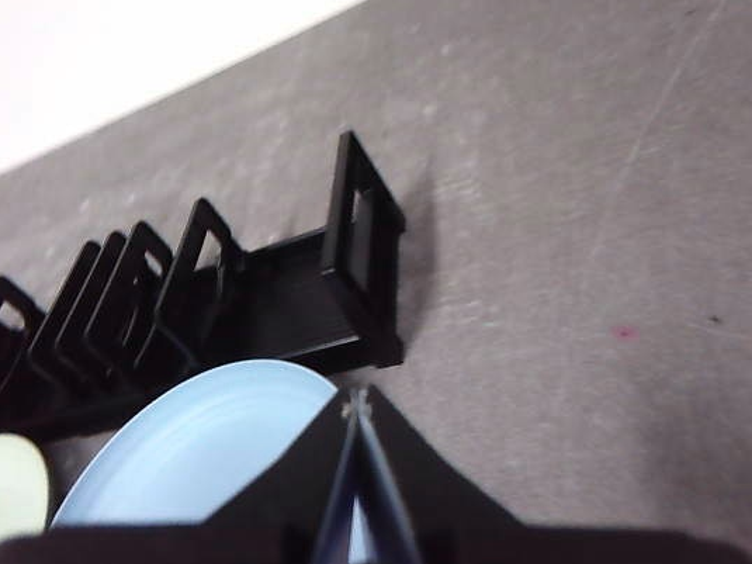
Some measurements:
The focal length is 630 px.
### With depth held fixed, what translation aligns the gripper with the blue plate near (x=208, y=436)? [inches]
3.5 inches to the left and 5.9 inches down.

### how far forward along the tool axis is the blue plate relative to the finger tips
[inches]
8.3 inches.

